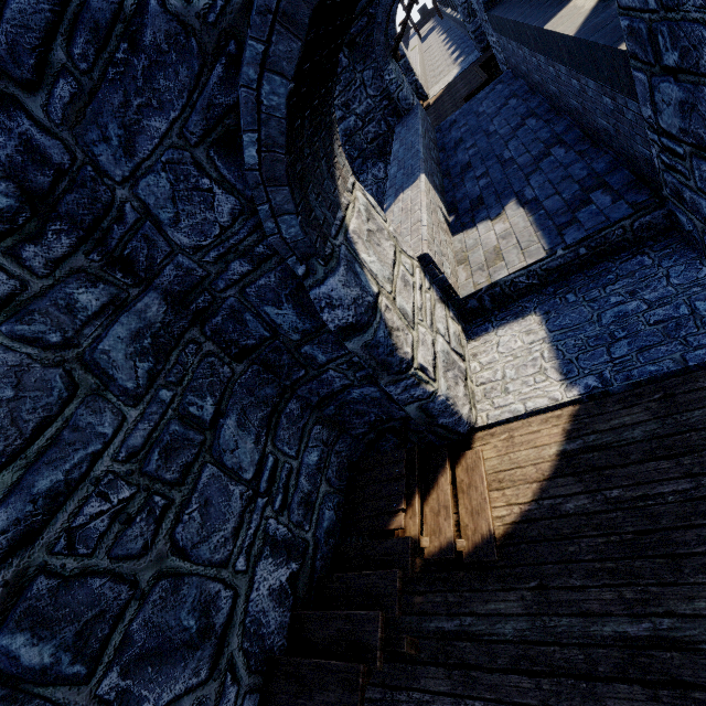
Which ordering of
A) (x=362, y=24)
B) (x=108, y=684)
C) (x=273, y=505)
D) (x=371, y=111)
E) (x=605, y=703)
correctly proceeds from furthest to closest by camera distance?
(x=371, y=111) > (x=362, y=24) > (x=273, y=505) > (x=605, y=703) > (x=108, y=684)

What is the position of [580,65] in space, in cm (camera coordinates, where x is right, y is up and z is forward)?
(313, 395, 486)

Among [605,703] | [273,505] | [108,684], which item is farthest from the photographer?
[273,505]

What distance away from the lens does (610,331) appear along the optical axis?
4.12 meters

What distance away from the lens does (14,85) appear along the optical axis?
7.81ft

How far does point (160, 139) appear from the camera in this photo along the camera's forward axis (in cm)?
251

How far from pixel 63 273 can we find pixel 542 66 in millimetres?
8857

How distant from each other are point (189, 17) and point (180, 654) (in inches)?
161

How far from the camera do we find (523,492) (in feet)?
12.0

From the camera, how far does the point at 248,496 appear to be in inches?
133

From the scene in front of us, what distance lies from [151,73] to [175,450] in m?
2.73

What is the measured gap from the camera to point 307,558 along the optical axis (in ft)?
11.9

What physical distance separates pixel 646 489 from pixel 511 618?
1619 millimetres

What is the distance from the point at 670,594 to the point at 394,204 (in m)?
6.77

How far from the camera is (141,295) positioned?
326 cm

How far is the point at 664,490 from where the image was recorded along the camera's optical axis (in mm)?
2945

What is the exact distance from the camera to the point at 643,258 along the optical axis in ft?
14.5

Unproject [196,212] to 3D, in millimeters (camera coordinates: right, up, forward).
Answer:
(-1272, 1146, 2877)

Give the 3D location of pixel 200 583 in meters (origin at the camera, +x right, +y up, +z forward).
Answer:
(-1.20, -1.80, 2.77)

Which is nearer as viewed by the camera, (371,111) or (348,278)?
(348,278)

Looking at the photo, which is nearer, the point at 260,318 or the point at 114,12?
the point at 114,12

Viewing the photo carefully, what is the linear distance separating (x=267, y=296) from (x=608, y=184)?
16.6ft

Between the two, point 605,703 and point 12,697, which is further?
point 605,703
